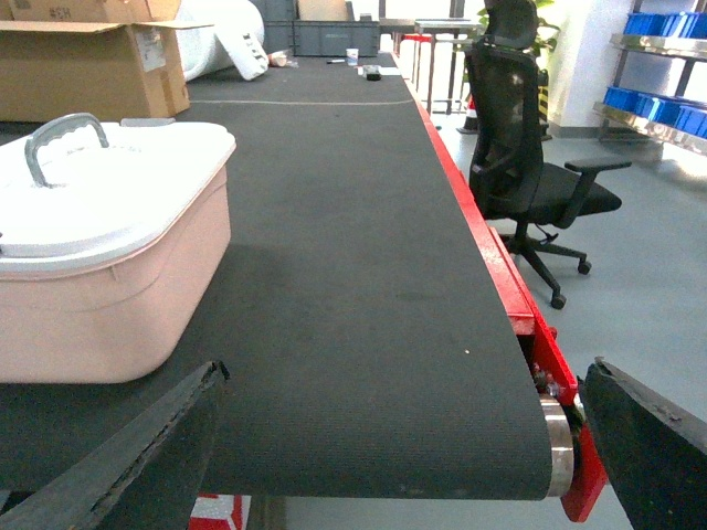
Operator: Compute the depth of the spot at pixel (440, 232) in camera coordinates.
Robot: Looks like 663 mm.
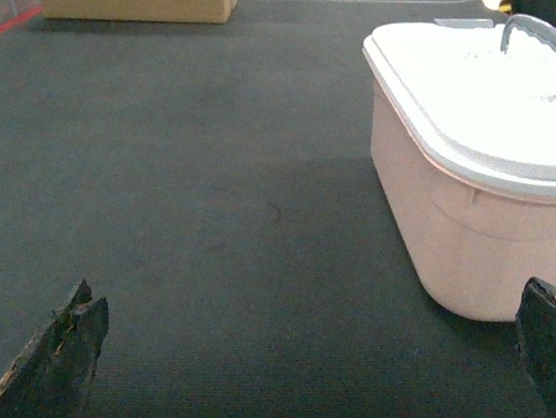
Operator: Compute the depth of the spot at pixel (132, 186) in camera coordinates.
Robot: Looks like 547 mm.
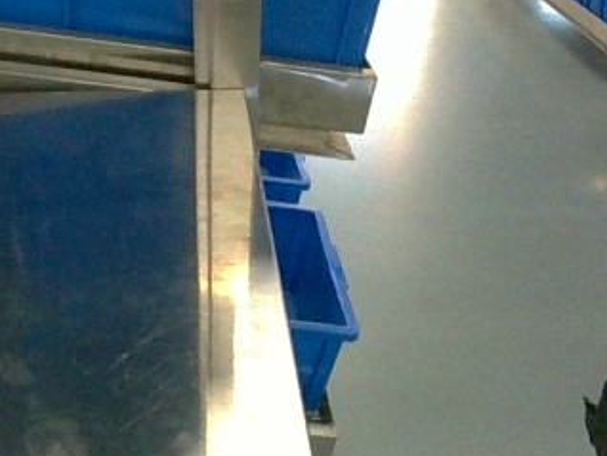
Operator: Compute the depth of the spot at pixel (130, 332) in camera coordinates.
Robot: Looks like 432 mm.
